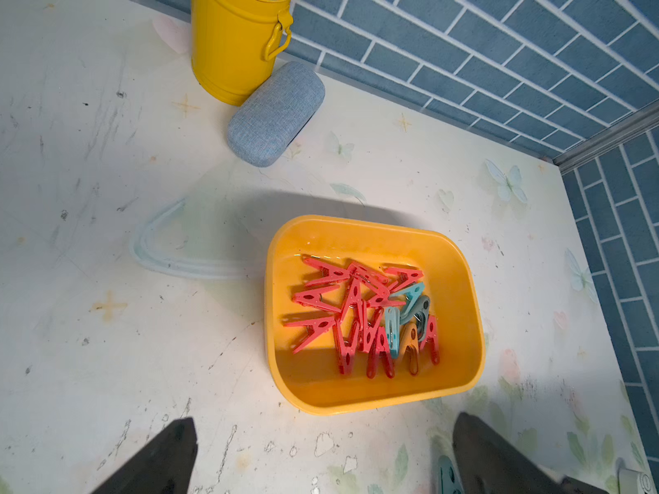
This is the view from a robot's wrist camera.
From where the picture was taken, the box at (x=365, y=229) is about 31 cm away.
The offset in depth of the pegs at (x=361, y=317) relative to the point at (x=62, y=376) is 11 cm.
The box at (x=365, y=229) and the pegs at (x=361, y=317) sit about 9 cm from each other.
Out of the point at (x=525, y=22) and the point at (x=218, y=228), closest to the camera is the point at (x=218, y=228).
The segment joining the point at (x=31, y=470) and the point at (x=525, y=22) has a length of 70 cm.
Between the point at (x=328, y=211) and the point at (x=31, y=470), the one lying at greater depth is the point at (x=328, y=211).
